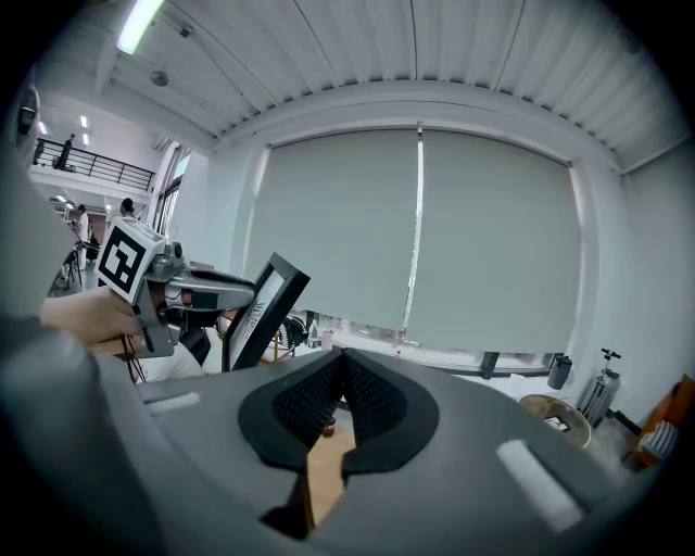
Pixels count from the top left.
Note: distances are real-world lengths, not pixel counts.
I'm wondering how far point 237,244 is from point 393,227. 5.3 feet.
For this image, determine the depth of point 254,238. 5.5 feet.
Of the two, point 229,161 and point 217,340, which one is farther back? Point 229,161.
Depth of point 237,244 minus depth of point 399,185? 1.2 feet.
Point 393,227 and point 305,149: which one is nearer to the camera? Point 393,227.
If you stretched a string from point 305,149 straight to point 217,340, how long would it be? 6.8 feet.
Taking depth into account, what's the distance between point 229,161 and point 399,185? 7.0 feet.
